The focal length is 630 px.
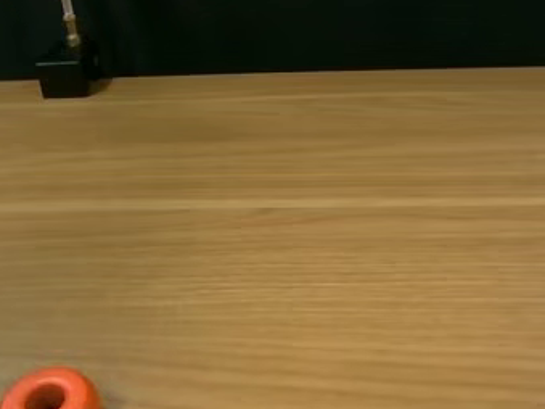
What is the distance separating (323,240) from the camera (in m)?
0.38

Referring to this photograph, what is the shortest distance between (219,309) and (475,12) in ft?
1.65

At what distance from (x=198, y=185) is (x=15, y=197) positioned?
5.18 inches

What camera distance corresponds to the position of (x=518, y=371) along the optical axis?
0.29 m

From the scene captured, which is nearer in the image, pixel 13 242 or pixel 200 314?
pixel 200 314

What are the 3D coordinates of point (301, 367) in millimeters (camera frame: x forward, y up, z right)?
(298, -78, 13)

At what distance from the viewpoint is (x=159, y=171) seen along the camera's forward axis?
46.1 cm

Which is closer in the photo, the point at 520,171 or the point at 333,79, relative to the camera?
the point at 520,171

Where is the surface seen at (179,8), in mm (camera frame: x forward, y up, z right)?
(707, 221, -106)

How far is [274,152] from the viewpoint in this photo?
18.92 inches

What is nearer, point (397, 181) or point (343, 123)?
point (397, 181)

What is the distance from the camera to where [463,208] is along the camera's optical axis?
1.343ft

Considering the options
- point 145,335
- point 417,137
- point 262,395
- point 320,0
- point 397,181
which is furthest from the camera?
point 320,0

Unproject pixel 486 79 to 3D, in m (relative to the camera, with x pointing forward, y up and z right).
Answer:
(0.587, 0.114, 0.194)

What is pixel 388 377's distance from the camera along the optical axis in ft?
0.96

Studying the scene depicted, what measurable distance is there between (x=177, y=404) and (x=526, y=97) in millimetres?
416

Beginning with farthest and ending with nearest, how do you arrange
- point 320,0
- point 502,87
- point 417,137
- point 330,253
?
point 320,0 → point 502,87 → point 417,137 → point 330,253

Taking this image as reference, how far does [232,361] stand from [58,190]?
0.697 feet

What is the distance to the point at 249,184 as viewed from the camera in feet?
1.45

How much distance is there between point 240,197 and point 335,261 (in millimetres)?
93

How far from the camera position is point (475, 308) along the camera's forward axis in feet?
1.09

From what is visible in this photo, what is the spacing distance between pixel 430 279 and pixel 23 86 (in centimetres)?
45.4

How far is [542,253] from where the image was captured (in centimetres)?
36.8
